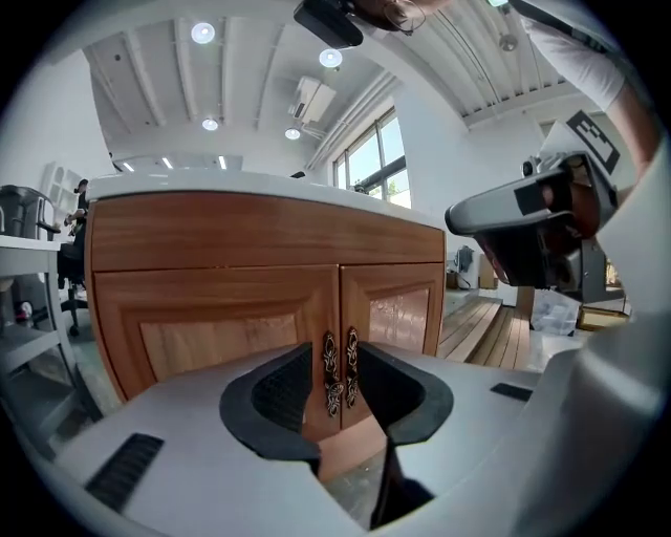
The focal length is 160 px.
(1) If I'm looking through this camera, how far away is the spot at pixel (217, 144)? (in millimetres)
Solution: Roughly 3060 millimetres.
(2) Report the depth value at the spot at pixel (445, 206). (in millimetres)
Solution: Roughly 1645 millimetres.
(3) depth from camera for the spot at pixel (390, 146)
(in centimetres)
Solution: Estimated at 256 centimetres.
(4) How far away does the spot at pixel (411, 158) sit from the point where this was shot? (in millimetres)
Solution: 1919 millimetres or so.
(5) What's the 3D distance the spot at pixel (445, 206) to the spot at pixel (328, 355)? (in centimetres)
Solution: About 222 centimetres.
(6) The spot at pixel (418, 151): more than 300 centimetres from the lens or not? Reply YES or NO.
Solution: NO
